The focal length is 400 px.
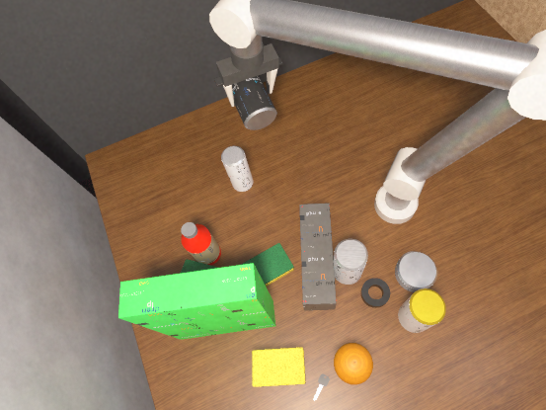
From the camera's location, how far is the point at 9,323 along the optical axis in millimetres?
640

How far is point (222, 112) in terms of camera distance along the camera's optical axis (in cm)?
110.4

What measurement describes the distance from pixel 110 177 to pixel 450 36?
2.855 ft

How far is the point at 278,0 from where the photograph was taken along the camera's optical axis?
57.8 centimetres

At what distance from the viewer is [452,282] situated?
84.7 centimetres

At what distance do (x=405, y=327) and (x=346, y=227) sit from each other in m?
0.25

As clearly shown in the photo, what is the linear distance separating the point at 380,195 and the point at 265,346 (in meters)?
0.42

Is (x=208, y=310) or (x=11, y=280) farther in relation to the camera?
(x=11, y=280)

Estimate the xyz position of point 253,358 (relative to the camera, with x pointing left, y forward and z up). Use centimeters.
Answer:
(3.8, 79.5, -30.5)

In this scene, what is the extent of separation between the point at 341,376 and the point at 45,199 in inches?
30.27

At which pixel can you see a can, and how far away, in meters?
[237, 168], 0.886 meters

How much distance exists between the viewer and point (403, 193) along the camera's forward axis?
2.582ft

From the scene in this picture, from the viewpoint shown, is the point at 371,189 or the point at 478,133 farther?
the point at 371,189

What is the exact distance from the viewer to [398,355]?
31.49 inches

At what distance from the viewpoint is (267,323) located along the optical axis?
0.80 metres

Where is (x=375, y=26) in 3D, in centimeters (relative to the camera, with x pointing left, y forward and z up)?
(-13.6, 51.7, 23.6)

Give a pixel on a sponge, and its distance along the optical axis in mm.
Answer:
(277,367), 783 mm

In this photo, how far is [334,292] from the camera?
0.80 meters

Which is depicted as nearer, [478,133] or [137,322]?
[478,133]
